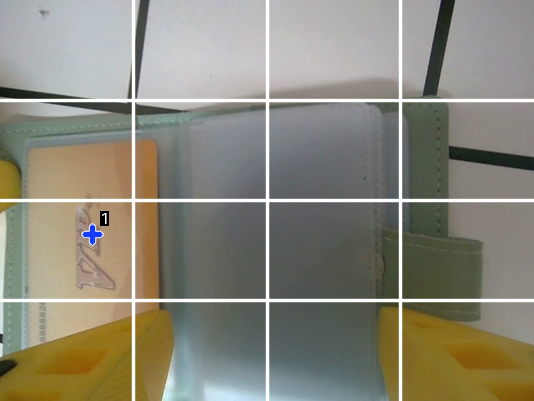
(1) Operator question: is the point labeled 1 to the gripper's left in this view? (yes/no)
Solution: Yes
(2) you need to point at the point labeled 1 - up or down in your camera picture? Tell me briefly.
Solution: The answer is up.
